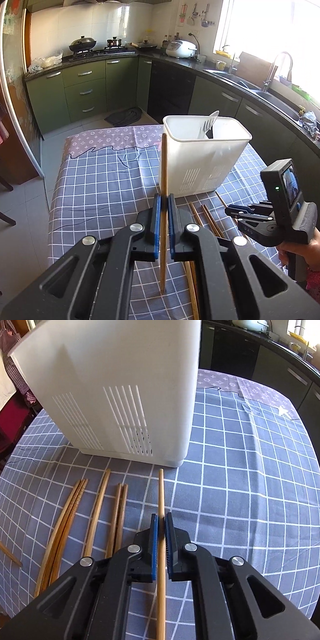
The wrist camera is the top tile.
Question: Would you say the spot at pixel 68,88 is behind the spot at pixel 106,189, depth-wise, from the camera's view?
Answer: Yes

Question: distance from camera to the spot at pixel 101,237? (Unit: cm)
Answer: 23.0

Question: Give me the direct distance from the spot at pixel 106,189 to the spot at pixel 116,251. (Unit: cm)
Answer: 26.1

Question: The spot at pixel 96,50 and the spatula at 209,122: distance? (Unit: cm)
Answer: 193.3

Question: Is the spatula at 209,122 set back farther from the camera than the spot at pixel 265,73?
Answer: No

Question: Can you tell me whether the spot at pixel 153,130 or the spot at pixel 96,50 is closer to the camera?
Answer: spot at pixel 153,130

